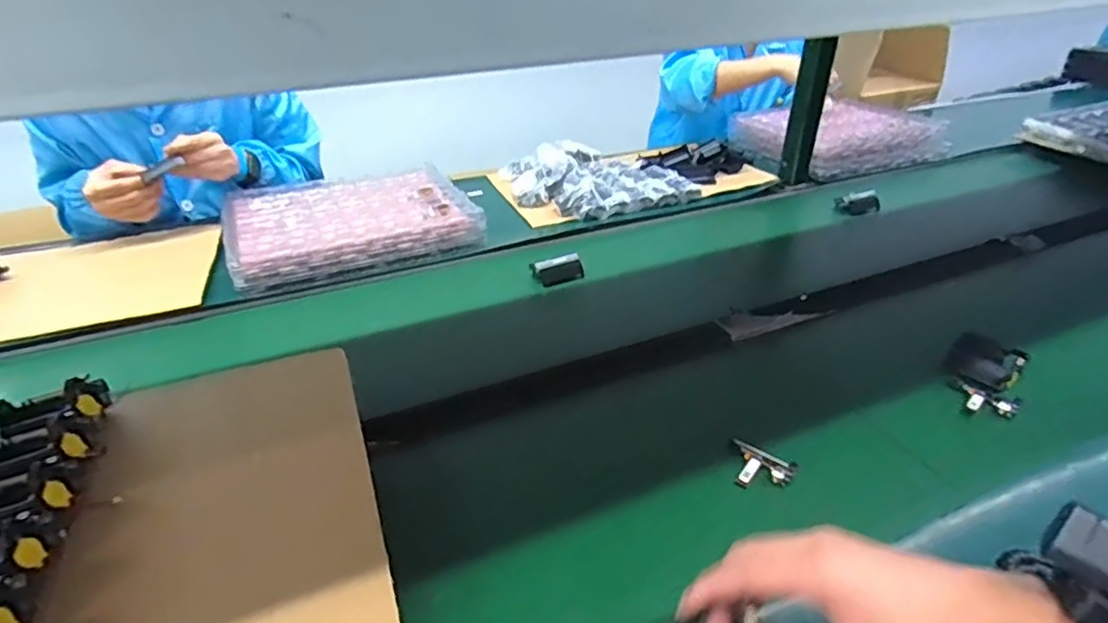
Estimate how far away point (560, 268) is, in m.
0.895
